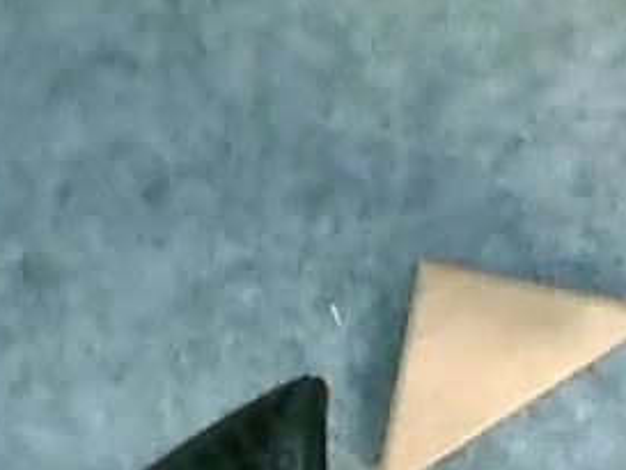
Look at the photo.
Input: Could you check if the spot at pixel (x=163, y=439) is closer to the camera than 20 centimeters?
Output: Yes
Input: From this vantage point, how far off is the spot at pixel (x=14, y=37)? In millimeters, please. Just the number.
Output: 155
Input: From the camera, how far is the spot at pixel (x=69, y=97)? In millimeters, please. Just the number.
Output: 155
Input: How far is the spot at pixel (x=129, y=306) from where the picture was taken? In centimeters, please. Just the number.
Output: 15.7
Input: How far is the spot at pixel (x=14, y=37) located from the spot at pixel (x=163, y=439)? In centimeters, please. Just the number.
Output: 6.3
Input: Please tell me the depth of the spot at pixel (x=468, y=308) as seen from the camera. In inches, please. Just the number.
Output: 5.6
